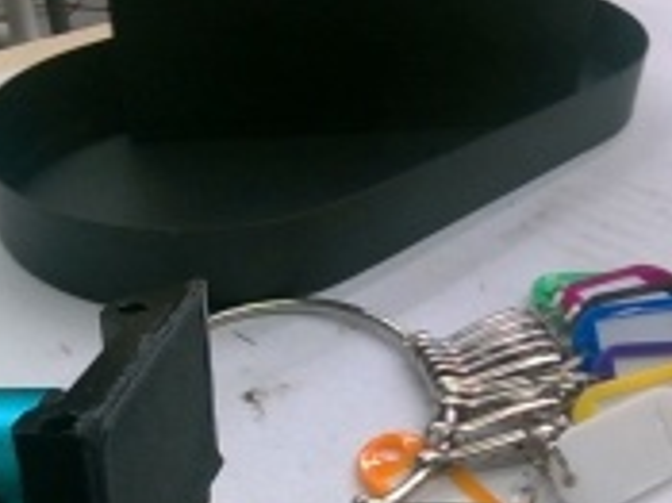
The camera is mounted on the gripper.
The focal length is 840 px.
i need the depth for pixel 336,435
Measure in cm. around 21.3 cm
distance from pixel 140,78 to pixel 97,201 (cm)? around 5.4 cm
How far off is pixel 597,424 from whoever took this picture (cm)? around 19.8 cm
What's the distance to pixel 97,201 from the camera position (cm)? around 30.8 cm
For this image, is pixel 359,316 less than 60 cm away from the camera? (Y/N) Y
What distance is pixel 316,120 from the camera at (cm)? around 35.0 cm
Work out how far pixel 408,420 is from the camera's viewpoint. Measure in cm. around 21.7 cm
